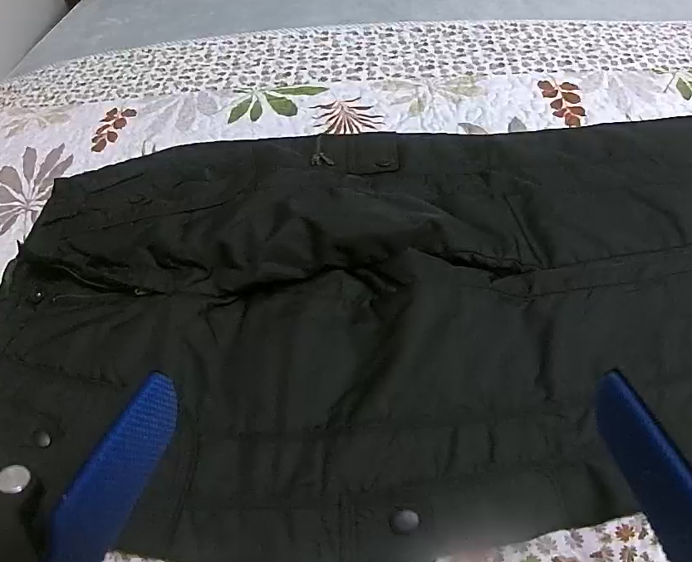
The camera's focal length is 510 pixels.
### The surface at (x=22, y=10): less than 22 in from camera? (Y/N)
N

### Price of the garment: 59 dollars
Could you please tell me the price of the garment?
59 dollars

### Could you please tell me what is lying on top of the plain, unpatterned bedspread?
The bedspread is actually patterned with leaves, and a dark garment is lying on it.

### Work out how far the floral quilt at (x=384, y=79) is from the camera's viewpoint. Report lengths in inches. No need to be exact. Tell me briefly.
Depth: 26 in.

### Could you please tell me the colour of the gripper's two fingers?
Blue

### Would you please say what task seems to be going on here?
The gripper seems to be handling a garment laid out on a bed, perhaps to fold or straighten it.

